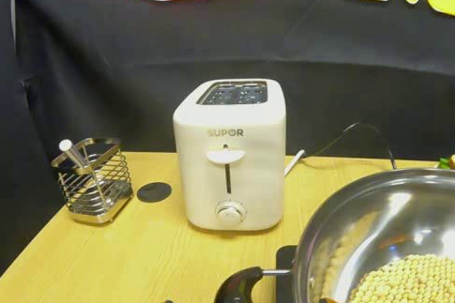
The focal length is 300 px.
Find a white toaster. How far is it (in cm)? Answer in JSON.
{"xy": [231, 116], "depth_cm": 27.8}
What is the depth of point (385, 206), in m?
0.231
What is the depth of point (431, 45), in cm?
49.7
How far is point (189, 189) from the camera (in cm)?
31.9
